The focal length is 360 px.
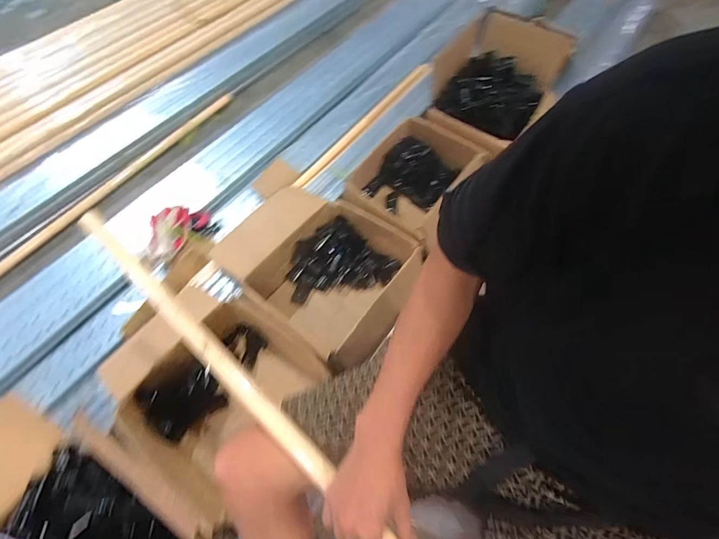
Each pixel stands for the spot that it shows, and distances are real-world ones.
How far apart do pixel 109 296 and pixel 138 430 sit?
387 mm

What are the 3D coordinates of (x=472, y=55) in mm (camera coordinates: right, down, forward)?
(349, -661, 1114)

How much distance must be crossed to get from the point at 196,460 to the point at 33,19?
1981mm

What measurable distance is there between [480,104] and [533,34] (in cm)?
38.1

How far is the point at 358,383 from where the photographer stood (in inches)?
18.96

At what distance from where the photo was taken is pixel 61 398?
0.794 metres

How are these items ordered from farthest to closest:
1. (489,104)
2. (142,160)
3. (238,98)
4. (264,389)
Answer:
(238,98)
(142,160)
(489,104)
(264,389)

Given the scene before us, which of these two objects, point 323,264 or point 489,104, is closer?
point 323,264

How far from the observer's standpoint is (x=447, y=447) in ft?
1.450

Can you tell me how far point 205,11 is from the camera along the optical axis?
136.5 centimetres

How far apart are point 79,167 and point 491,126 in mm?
1358

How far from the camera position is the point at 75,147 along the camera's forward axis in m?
1.203

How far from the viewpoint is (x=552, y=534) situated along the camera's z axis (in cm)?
41.3

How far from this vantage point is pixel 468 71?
1.072 meters

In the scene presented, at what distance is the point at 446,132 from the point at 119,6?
1.373 metres

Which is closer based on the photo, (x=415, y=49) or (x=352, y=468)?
(x=352, y=468)

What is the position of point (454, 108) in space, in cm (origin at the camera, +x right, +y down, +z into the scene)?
(27.5, -46.4, 104.4)

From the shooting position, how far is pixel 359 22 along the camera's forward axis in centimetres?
166.1

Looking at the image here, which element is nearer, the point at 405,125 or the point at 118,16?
the point at 405,125

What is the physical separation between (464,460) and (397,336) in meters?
0.177

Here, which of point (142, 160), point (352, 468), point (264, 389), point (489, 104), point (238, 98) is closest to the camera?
point (352, 468)

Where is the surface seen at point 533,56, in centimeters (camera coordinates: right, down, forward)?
(55.5, -68.0, 115.4)

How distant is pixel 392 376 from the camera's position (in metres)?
0.416
